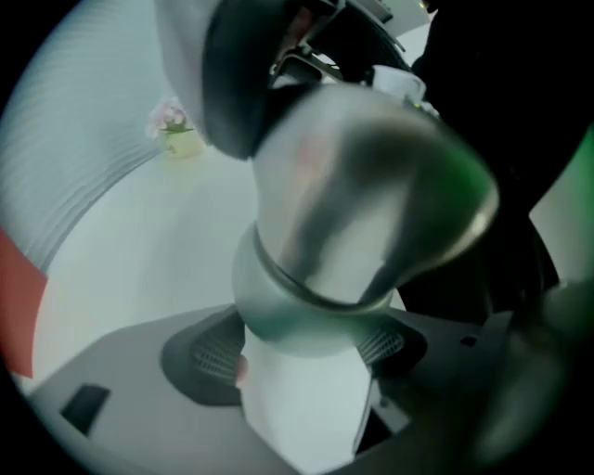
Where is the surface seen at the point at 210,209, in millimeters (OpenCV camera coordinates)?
(-148, -46, 212)

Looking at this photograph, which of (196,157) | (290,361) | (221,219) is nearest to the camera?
(290,361)

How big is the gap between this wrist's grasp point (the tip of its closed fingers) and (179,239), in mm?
185

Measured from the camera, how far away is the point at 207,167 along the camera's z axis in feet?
1.018

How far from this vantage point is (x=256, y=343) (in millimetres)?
117

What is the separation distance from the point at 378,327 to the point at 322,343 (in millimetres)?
31

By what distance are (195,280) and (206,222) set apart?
0.316 feet

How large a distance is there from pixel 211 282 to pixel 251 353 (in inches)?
3.39

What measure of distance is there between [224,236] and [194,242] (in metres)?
0.042

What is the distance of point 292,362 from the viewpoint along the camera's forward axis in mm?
113

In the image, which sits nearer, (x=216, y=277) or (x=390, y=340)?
(x=390, y=340)

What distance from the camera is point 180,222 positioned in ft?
0.592

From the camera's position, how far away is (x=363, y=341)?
68 mm

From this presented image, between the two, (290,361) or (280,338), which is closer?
(280,338)

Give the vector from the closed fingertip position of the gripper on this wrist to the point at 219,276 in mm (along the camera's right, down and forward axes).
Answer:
(-97, -8, 34)

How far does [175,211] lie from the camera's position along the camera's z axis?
0.191 metres

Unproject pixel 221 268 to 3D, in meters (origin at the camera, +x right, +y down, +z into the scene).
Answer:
(-0.090, 0.038, 0.151)

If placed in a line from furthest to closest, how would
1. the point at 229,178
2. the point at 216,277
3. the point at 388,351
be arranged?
the point at 229,178
the point at 216,277
the point at 388,351

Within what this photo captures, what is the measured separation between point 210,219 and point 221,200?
0.052 metres

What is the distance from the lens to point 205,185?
0.256 metres

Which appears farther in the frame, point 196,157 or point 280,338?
point 196,157

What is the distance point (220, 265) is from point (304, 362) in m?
0.141

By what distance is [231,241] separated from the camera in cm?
17.8

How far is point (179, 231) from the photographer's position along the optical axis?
169mm

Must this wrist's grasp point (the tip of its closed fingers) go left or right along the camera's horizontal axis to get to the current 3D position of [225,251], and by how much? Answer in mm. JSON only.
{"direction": "left", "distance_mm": 99}

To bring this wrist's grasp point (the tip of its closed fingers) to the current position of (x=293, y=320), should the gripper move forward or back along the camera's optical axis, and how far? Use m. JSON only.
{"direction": "back", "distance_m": 0.052}

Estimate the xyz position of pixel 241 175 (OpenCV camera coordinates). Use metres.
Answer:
(-0.132, -0.143, 0.303)
